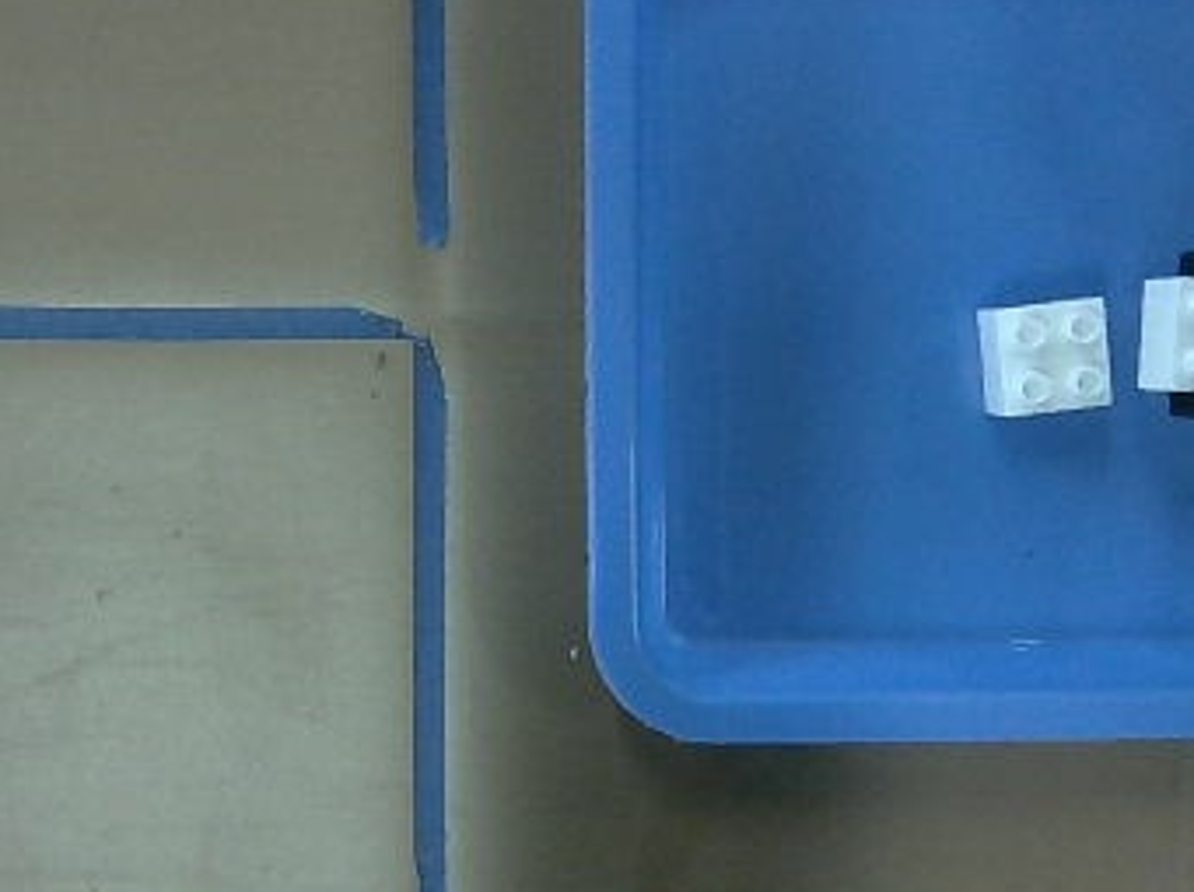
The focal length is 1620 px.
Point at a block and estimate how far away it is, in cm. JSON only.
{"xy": [1041, 351], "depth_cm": 47.9}
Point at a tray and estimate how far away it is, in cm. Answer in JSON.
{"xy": [933, 64], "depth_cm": 49.0}
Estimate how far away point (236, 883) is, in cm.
51.2
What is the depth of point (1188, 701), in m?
0.481
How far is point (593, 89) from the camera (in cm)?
45.9
